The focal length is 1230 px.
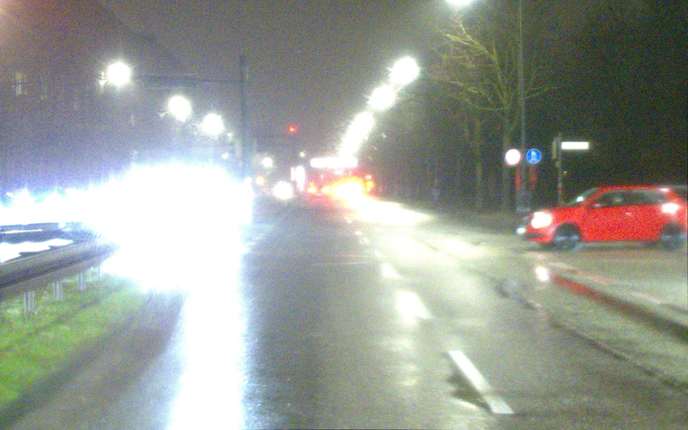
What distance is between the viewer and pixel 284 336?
42.4 feet

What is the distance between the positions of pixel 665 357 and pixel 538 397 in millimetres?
2785

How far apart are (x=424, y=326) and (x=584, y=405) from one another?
4.88 meters

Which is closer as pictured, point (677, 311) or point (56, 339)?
point (56, 339)

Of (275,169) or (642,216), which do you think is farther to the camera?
(275,169)

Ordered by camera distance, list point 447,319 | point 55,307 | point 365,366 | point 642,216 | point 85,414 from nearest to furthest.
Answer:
1. point 85,414
2. point 365,366
3. point 55,307
4. point 447,319
5. point 642,216

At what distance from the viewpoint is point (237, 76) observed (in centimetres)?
4194

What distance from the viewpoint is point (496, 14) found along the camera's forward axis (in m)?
58.0

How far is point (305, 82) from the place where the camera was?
138 feet

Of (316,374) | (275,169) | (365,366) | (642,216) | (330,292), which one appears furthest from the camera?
(275,169)

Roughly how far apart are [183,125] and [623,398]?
1337 inches

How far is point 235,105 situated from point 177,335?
29.8 m

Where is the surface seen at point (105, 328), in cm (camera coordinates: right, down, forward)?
(-228, 113, 1184)

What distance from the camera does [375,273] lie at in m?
21.3

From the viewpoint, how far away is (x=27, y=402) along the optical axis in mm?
8026

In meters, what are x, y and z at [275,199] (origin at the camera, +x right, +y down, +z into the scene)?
(-2.30, -0.39, 42.25)

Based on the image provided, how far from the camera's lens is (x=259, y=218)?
42.3 m

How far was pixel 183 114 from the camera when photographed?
1651 inches

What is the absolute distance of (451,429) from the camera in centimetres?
801

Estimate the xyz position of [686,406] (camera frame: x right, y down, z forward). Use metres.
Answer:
(2.49, 1.40, 8.85)

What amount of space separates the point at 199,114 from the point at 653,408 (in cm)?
3430

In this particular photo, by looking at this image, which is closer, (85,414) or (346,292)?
(85,414)

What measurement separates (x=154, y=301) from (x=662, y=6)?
2334 inches
